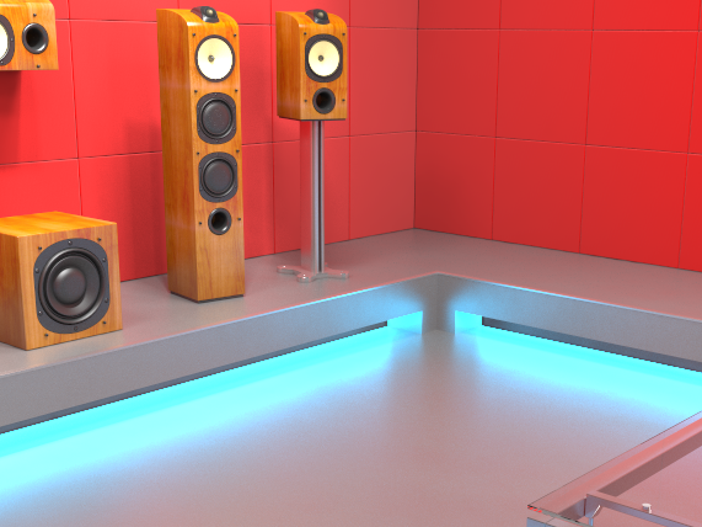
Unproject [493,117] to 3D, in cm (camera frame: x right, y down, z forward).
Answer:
(69, -70, 529)

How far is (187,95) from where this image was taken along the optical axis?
3913mm

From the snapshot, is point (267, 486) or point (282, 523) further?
point (267, 486)

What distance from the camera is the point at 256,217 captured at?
4.89 meters

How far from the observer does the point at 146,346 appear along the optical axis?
3.54 m

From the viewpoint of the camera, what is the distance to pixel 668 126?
4.68 meters

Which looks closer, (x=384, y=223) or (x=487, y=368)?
(x=487, y=368)

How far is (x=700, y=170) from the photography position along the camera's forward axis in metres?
4.60

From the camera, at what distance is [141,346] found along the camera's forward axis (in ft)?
11.6

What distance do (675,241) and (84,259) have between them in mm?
2561

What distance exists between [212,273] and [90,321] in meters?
0.60

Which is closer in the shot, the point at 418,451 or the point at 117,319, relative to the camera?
the point at 418,451

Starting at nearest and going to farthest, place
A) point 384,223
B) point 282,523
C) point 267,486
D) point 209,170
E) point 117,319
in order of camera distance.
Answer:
point 282,523
point 267,486
point 117,319
point 209,170
point 384,223

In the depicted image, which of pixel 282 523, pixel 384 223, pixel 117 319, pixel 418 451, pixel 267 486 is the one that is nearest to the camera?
pixel 282 523

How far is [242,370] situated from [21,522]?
140cm

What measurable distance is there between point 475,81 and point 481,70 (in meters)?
0.06

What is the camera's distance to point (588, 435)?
11.1ft

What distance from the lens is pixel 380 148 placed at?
214 inches

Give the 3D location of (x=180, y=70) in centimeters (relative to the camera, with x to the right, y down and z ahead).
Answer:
(-60, -67, 393)

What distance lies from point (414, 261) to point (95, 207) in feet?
4.62

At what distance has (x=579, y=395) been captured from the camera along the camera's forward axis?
379 cm

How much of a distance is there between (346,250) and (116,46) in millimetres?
1433

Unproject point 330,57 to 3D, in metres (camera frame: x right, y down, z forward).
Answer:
(-0.08, -0.80, 4.32)
